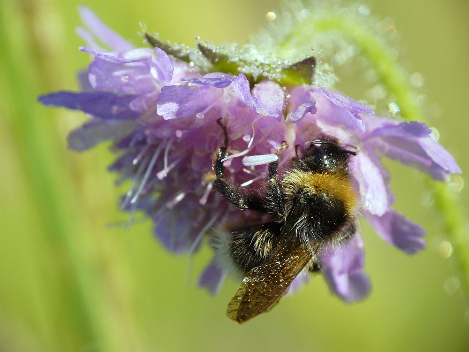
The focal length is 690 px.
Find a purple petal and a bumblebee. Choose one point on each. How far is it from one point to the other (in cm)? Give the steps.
Purple petal: pixel (94, 103), depth ~ 5.5 cm
Bumblebee: pixel (284, 222), depth ~ 5.0 cm
Difference across the image ~ 1.7 cm
Depth difference = 5.5 - 5.0 = 0.5 cm
Straight-line distance = sqrt(difference across the image**2 + depth difference**2) = sqrt(1.7**2 + 0.5**2) = 1.8 cm
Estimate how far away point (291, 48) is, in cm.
5.8
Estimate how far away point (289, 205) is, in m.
0.050
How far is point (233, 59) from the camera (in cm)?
5.1
